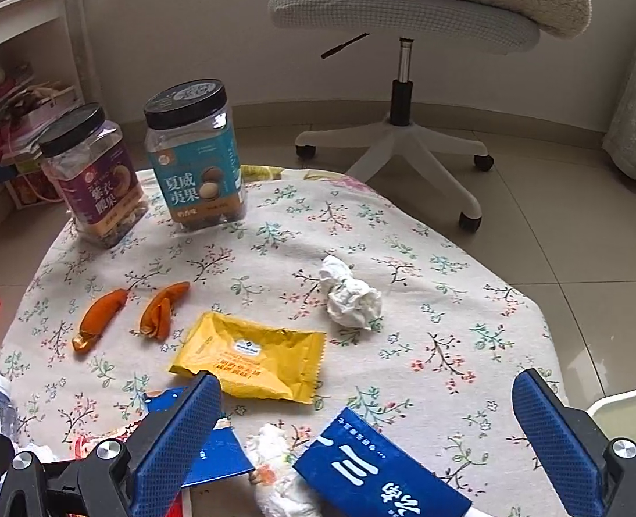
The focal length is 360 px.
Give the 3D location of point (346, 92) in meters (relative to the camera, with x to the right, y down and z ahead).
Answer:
(0.086, -0.585, 1.165)

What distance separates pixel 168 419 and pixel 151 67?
1.37 metres

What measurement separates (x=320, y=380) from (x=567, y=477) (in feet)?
0.75

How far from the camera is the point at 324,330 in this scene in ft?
1.03

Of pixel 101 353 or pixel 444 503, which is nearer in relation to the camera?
pixel 444 503

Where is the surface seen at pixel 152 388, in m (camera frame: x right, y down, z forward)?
(-0.149, 0.110, 0.278)

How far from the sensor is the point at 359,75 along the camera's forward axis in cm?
111.8

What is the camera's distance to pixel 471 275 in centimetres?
37.4

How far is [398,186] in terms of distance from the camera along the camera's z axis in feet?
2.99

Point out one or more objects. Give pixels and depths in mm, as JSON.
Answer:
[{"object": "yellow wrapper", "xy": [253, 355], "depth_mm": 290}, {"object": "office chair", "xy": [404, 24], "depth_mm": 465}, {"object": "blue carton", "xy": [387, 489], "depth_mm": 178}, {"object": "crumpled tissue", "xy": [288, 495], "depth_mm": 189}]

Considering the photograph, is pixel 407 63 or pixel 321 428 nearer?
pixel 321 428

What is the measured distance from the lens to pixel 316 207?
432 mm

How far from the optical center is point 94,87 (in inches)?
39.78

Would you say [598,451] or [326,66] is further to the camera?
[326,66]

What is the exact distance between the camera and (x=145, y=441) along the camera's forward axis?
76 mm

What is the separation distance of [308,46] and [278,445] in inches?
46.54

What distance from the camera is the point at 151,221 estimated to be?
43.8 cm

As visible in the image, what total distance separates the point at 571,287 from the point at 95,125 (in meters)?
0.90
